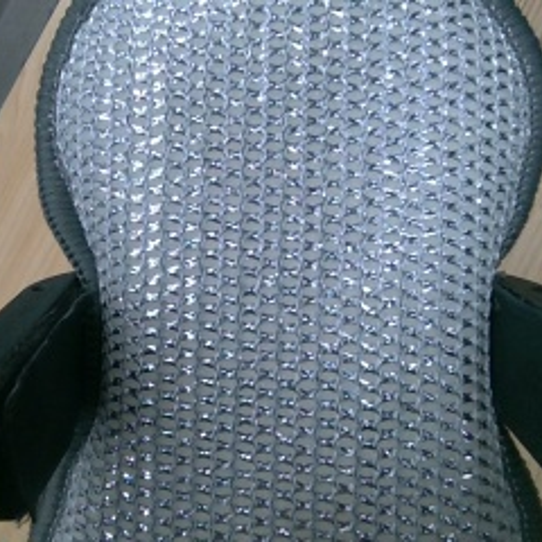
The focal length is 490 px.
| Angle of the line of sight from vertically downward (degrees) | 22 degrees |
